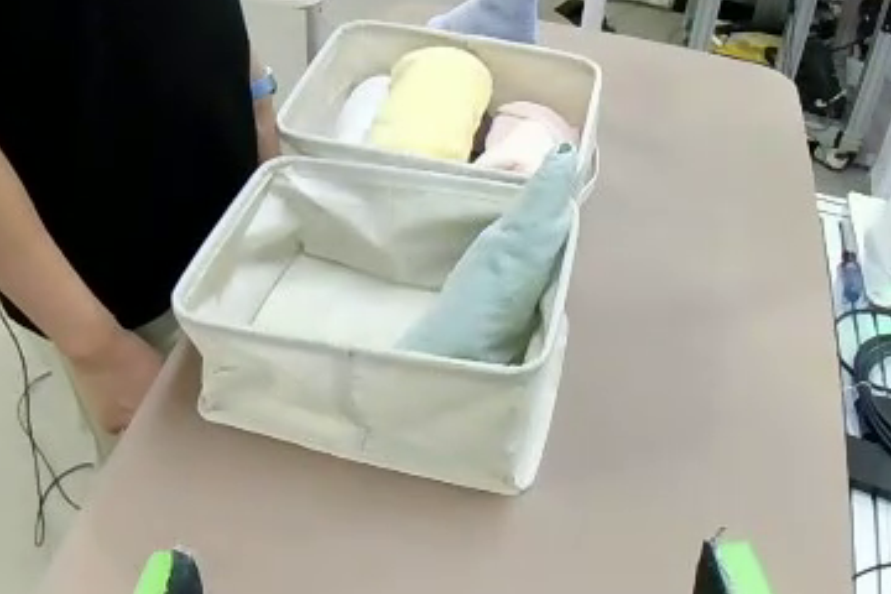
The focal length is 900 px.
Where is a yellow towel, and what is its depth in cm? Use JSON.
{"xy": [439, 95], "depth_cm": 84.8}
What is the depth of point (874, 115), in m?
2.496
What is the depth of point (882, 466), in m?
0.876
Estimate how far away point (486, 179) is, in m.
0.753
